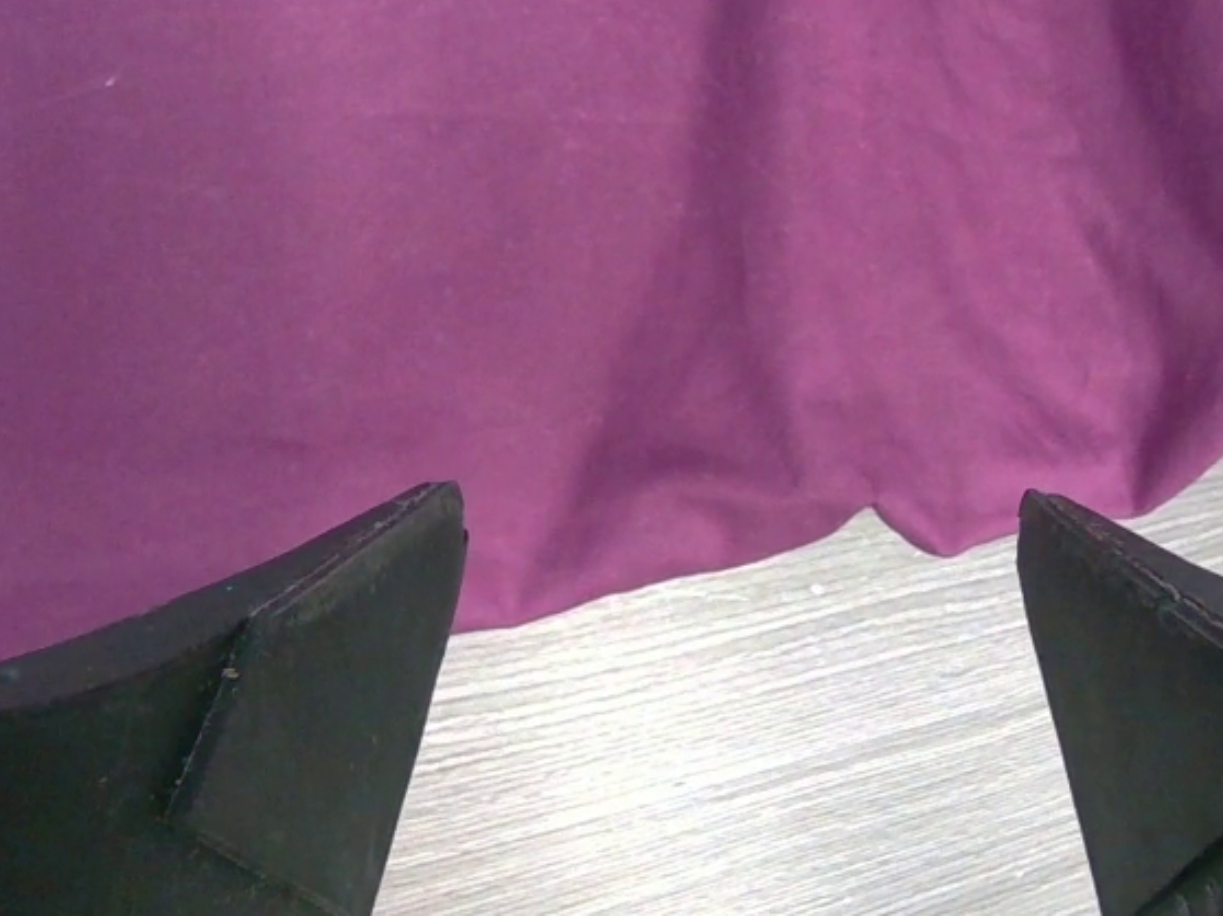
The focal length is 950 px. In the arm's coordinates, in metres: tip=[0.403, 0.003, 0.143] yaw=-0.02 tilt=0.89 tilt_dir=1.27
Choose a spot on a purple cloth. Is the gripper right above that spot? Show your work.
Purple cloth: at (711, 202)
Spot straight below the gripper: (601, 446)
Error right in the picture ≈ 0.032 m
Error up in the picture ≈ 0.070 m
Picture right, in the arm's axes = (cos(yaw), sin(yaw)) = (cos(-0.02), sin(-0.02)) = (1.000, -0.020)
Picture up, in the arm's axes = (-sin(yaw), cos(yaw)) = (0.020, 1.000)
Move = error right × picture right + error up × picture up = 0.032 × (1.000, -0.020) + 0.070 × (0.020, 1.000) = (0.033, 0.069) m
New position = tip + move = (0.403, 0.003) + (0.033, 0.069) = (0.436, 0.072) m
Distance to move = √(0.033² + 0.069²) = 0.076 m
Lined up (within 0.02 m)? 0.076 ≥ 0.02, so no
